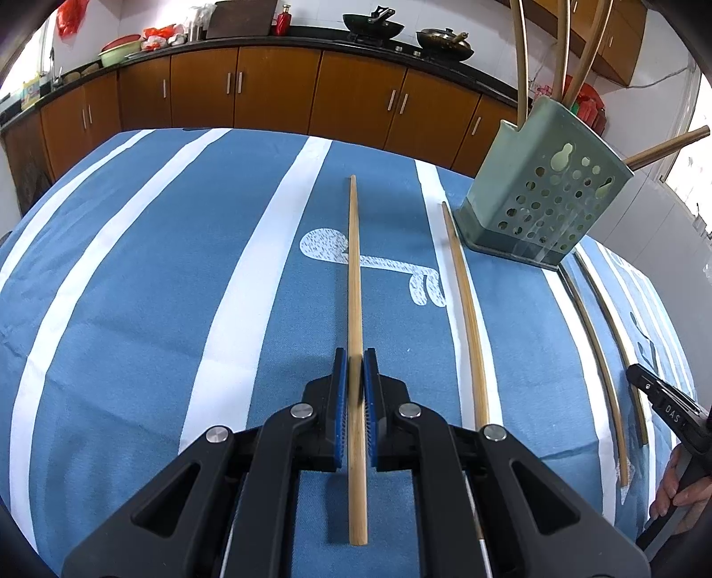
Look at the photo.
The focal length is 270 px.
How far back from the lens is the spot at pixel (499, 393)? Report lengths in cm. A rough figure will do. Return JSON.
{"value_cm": 14}
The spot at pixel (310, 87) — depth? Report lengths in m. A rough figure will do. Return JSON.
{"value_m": 0.97}
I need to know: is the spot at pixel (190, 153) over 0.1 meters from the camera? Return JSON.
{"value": true}
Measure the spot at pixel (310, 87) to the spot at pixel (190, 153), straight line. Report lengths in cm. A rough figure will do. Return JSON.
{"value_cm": 105}
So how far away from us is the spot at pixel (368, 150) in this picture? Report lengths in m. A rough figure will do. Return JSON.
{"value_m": 0.30}
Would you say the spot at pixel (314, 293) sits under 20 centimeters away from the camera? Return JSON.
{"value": true}
